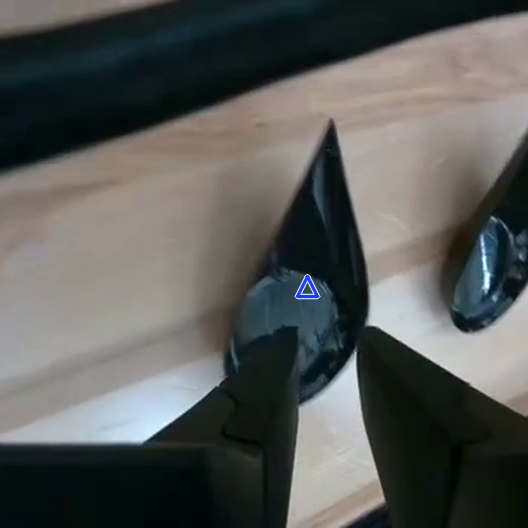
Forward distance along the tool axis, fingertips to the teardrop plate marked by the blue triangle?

Approx. 3.2 centimetres

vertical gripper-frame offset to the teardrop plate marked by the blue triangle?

0.3 centimetres up

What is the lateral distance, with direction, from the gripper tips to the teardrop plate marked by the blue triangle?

0.5 centimetres to the left

